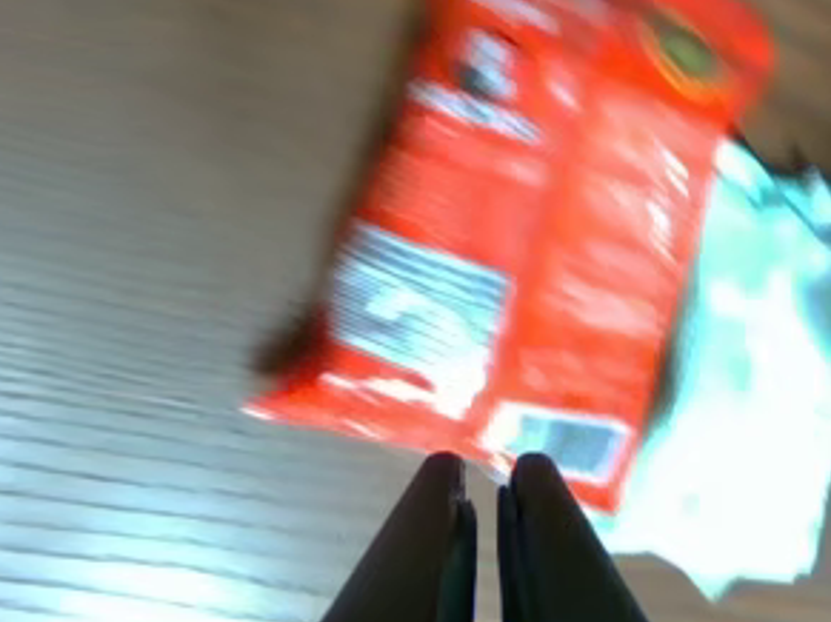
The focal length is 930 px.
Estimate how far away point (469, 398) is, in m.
0.239
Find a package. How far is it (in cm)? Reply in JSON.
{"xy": [803, 263], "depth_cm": 27.7}
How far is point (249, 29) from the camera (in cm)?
24.4
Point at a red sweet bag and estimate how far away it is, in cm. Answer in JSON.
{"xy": [589, 72], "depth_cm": 23.9}
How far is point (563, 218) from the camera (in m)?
0.242
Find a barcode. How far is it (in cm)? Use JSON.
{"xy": [575, 440], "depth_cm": 25.6}
